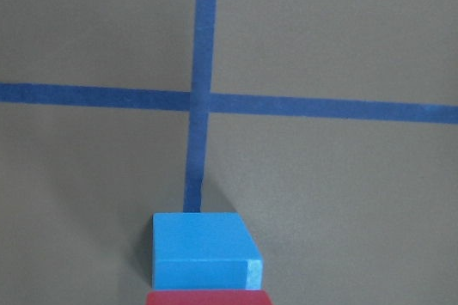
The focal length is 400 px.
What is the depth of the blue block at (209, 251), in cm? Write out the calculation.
Physical size: about 4.8 cm
Endpoints: (153, 251), (259, 251)
Apparent size = 259 - 153 = 106 px
Depth = focal length * physical size / apparent size = 400 * 4.8 / 106 = 18.1 cm
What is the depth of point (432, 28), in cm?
20.5
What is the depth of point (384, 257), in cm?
24.1
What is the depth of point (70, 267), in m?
0.225
